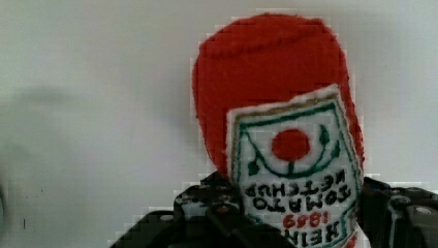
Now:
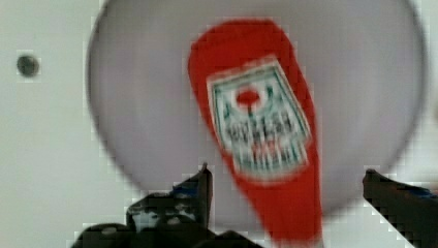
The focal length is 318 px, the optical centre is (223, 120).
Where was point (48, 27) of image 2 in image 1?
out of view
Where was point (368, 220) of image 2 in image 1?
out of view
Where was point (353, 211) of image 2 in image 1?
out of view
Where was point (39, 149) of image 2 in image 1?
out of view
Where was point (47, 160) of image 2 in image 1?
out of view
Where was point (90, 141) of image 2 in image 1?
out of view
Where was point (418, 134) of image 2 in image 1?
out of view
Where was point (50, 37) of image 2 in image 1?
out of view
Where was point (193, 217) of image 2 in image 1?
on the gripper
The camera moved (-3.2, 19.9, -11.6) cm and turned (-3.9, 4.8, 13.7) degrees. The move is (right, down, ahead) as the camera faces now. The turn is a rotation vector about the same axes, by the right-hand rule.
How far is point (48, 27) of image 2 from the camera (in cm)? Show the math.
In image 1: out of view, so can't triangulate
Depth: about 23.7 cm
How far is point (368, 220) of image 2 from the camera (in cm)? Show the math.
In image 1: out of view, so can't triangulate
Depth: about 25.0 cm
